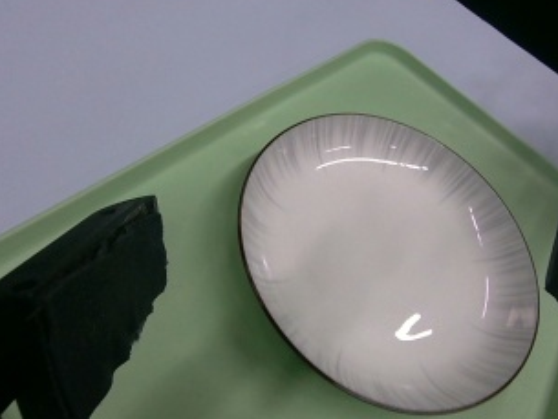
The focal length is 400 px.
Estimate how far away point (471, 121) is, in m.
0.36
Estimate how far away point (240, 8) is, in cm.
34.9
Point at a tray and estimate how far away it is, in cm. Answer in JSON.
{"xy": [214, 366], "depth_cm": 18.5}
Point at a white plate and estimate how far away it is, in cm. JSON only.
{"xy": [390, 264], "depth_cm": 24.1}
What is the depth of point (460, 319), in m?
0.23
